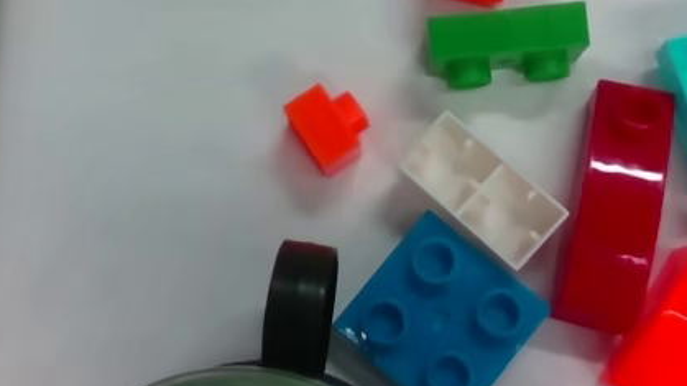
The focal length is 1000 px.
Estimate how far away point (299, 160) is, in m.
0.218
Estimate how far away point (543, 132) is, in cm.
21.3
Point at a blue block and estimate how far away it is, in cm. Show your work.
Position in the image: (439, 319)
Edges: (379, 269), (502, 368)
Size in pixels = sqrt((502 - 379)^2 + (368 - 269)^2) = 158 px
Real size ≈ 3.0 cm
Depth = focal length * real size / size in pixels = 1000 * 3.0 / 158 = 19.0 cm
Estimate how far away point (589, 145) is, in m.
0.202
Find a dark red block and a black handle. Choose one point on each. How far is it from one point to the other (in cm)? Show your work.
Dark red block: at (607, 257), depth ≈ 19.7 cm
Black handle: at (296, 319), depth ≈ 16.0 cm
Difference in the image plane ≈ 6.2 cm
Depth difference = 19.7 - 16.0 = 3.7 cm
Straight-line distance = sqrt(difference in the image plane^2 + depth difference^2) = sqrt(6.2^2 + 3.7^2) = 7.2 cm
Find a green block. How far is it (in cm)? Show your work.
Position in the image: (534, 40)
Edges: (428, 54), (589, 39)
Size in pixels = sqrt((589 - 428)^2 + (54 - 39)^2) = 162 px
Real size ≈ 3.2 cm
Depth = focal length * real size / size in pixels = 1000 * 3.2 / 162 = 19.8 cm
